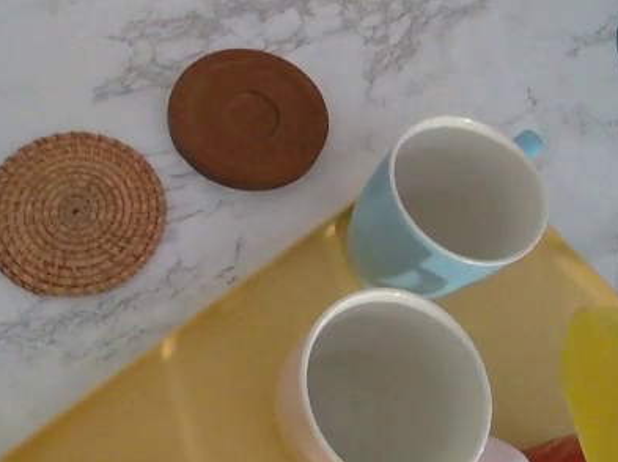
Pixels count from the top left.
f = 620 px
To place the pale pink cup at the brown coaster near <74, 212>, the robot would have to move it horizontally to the left in the image.
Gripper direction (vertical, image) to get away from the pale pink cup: up.
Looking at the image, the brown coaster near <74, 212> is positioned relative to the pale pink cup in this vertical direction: up.
